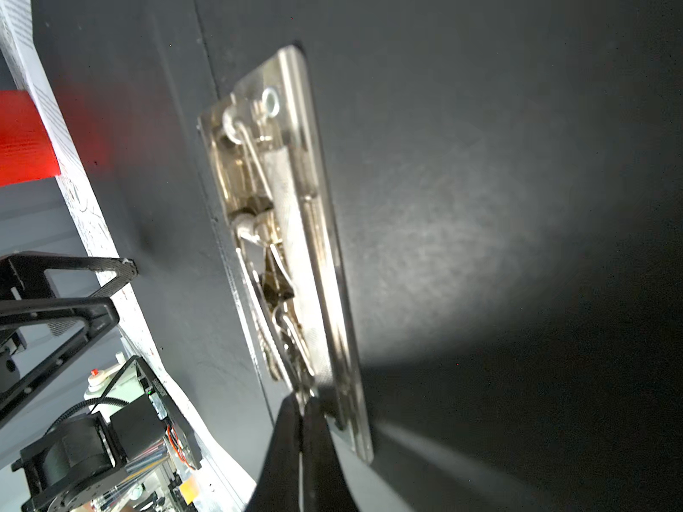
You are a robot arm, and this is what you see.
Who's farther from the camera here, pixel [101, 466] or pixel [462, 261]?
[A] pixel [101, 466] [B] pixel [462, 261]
A
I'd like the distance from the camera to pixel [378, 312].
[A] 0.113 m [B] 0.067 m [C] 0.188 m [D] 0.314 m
B
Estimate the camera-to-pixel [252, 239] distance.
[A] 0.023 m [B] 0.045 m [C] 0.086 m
C
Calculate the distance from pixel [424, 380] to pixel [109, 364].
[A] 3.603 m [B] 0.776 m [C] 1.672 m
B
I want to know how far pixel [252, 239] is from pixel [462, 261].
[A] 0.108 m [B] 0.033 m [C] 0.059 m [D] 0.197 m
C
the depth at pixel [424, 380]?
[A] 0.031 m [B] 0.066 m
B
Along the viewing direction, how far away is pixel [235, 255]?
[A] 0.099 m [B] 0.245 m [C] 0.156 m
A
